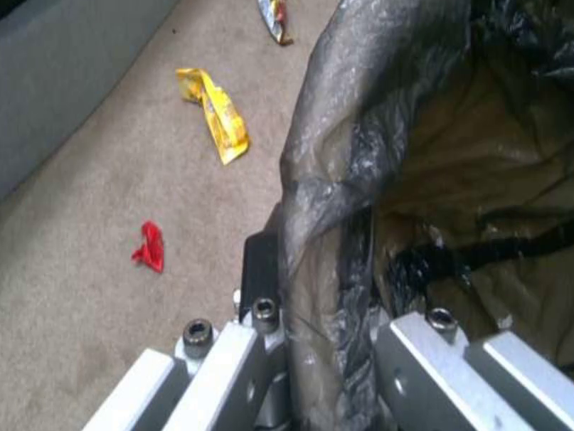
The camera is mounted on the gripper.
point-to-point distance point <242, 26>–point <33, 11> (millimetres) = 489
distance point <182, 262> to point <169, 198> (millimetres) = 102
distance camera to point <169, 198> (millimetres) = 593
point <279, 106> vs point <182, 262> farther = point <279, 106>
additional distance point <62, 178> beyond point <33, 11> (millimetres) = 76
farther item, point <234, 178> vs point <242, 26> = point <242, 26>
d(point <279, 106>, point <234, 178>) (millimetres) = 184
